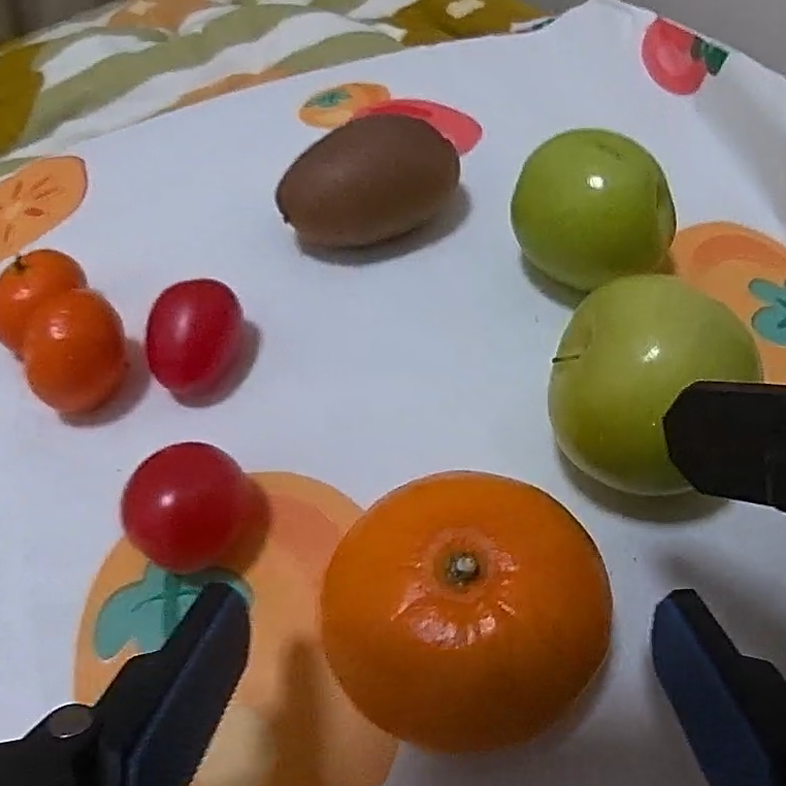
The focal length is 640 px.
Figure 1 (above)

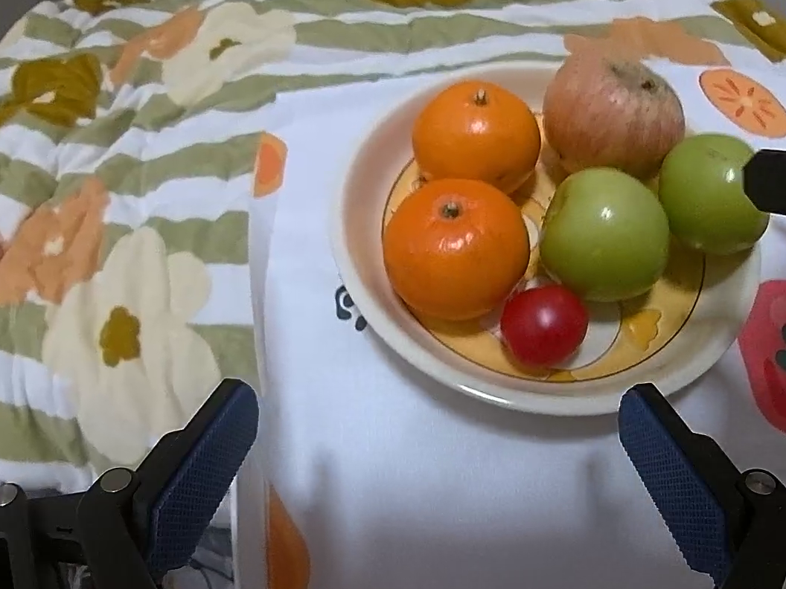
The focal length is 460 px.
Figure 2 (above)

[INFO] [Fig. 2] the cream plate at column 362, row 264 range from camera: 18.6 centimetres
